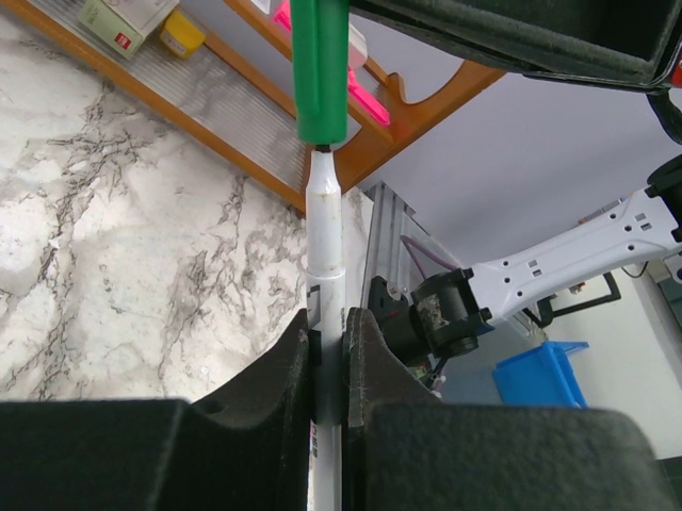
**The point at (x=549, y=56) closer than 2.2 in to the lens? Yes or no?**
no

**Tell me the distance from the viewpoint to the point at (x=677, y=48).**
100 mm or so.

